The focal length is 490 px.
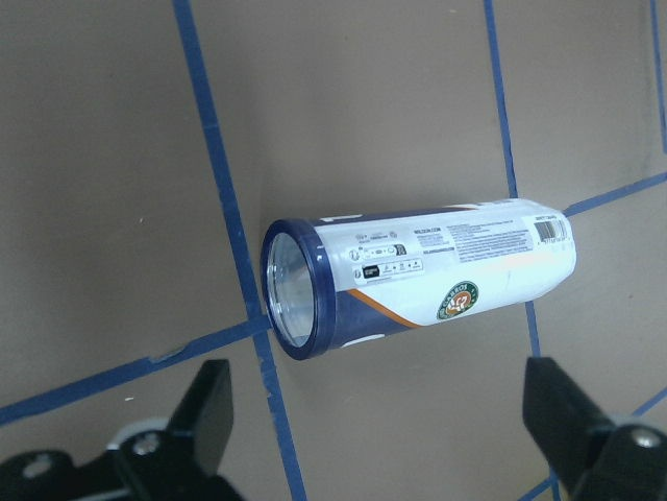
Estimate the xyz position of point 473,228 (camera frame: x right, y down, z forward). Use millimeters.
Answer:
(81, -13, 299)

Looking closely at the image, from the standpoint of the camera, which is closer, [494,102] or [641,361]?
[494,102]

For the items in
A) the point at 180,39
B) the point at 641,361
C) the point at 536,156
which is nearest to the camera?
the point at 180,39

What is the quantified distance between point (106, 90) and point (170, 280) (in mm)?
107

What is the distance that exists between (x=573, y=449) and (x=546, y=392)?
1.7 centimetres

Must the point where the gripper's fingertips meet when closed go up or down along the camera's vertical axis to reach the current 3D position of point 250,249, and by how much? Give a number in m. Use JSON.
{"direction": "up", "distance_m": 0.038}

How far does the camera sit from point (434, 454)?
38.2cm

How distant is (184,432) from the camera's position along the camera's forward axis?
10.9 centimetres

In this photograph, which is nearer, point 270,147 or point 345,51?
point 270,147

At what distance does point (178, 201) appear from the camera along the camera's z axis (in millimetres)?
277

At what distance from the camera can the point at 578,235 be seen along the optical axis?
1.505 ft

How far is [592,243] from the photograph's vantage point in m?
0.47

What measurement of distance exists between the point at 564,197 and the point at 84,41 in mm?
393

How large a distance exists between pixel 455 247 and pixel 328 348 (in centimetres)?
9.5

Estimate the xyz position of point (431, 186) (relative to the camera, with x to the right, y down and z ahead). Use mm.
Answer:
(68, -47, 368)

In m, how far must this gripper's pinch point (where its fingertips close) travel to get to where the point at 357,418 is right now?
0.20

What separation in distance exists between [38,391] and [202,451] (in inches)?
7.12

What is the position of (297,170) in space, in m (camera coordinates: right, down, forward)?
(-0.029, -0.050, 0.313)

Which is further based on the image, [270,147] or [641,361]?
[641,361]

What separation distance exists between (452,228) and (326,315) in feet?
0.33

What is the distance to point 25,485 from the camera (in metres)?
0.09

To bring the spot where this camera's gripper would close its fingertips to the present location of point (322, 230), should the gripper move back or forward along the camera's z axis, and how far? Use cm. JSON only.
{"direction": "forward", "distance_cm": 9.8}

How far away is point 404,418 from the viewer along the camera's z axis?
36.6cm

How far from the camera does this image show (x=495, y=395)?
0.41m

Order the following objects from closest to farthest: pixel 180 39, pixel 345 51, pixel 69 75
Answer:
pixel 69 75, pixel 180 39, pixel 345 51

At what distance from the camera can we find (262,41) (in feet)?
0.97

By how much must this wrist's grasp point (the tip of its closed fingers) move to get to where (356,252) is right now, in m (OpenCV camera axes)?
(-0.004, -0.037, 0.095)
